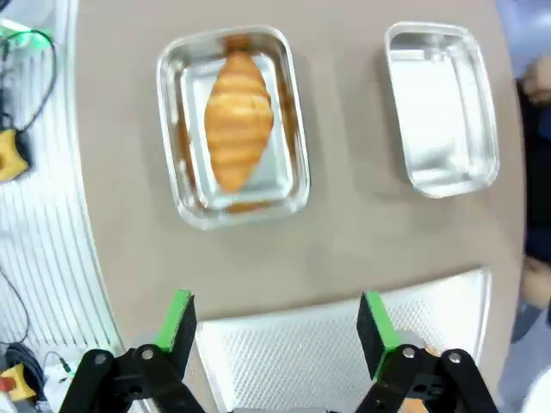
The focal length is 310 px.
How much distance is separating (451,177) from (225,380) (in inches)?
15.12

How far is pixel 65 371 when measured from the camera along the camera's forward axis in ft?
1.51

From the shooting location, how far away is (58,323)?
0.50 metres

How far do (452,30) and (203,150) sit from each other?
0.32m

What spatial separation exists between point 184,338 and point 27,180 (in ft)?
1.84

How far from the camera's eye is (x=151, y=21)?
0.30 m

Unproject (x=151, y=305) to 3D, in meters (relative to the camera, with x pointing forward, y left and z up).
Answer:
(0.355, 0.156, -0.115)

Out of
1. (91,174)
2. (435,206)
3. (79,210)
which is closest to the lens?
(91,174)

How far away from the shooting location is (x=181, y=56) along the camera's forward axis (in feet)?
0.90

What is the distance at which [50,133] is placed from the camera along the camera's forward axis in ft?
1.46

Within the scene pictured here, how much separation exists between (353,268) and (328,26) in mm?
288

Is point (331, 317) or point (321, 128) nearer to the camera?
point (321, 128)

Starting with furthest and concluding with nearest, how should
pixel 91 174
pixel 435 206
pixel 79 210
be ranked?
1. pixel 79 210
2. pixel 435 206
3. pixel 91 174

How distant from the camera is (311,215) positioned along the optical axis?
0.35m

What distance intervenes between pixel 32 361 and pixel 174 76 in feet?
2.28

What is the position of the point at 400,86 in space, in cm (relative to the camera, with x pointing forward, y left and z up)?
(32.8, -14.7, 15.0)

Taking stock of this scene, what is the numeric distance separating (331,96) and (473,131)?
0.589 ft

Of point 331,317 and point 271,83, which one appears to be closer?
point 271,83

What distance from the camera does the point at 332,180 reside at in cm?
34.2

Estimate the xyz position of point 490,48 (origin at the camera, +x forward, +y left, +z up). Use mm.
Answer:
(320, -302, 232)

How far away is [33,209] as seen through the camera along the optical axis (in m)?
0.46

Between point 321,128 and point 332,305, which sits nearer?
point 321,128

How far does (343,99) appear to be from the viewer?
0.33m
